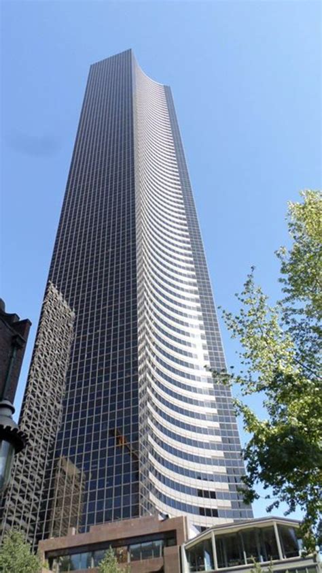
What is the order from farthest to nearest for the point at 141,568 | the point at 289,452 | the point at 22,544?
the point at 141,568, the point at 22,544, the point at 289,452

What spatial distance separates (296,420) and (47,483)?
230 ft

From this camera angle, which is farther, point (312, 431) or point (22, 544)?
point (22, 544)

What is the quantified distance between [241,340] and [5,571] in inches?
1207

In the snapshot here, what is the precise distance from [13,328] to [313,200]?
50.1ft

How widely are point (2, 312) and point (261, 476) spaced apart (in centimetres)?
1012

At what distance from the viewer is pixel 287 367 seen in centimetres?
1830

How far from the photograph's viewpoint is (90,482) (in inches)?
2904

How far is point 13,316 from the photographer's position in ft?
41.5

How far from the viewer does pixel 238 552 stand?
42250 mm

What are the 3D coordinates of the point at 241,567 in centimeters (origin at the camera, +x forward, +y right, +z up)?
(4075, 683, -2383)

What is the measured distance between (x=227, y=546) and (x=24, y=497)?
139ft

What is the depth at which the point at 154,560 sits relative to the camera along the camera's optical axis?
160 ft

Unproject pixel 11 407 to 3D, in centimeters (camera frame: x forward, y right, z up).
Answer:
(866, -270, -219)

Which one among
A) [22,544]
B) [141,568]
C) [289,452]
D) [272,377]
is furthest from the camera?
[141,568]

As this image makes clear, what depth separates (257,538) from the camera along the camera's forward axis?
4216 cm

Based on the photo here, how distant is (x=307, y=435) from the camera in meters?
16.0

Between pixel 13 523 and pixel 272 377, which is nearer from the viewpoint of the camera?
pixel 272 377

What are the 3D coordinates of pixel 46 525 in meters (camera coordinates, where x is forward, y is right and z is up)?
(71.44, -17.02, -35.41)

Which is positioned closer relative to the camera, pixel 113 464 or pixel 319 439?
pixel 319 439

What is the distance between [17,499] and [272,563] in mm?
48200

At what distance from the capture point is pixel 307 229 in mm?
21047

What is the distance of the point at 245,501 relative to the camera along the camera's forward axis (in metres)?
17.4
